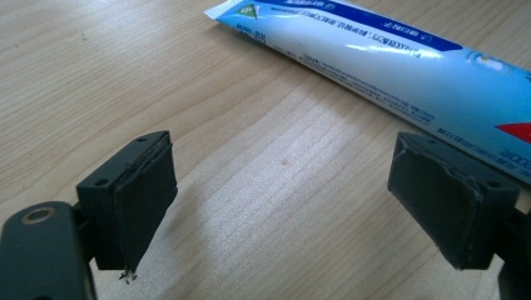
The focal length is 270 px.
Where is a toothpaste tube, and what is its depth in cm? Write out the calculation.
Location: (457, 91)
Endpoints: (367, 98), (405, 24)
Size in the image = √((405 - 367)² + (98 - 24)²) = 83 px
Real size ≈ 3.6 cm
Distance = focal length · real size / size in the image = 270 · 3.6 / 83 = 11.7 cm
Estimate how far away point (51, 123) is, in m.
0.131
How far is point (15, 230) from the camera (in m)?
0.058
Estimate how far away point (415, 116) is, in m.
0.121
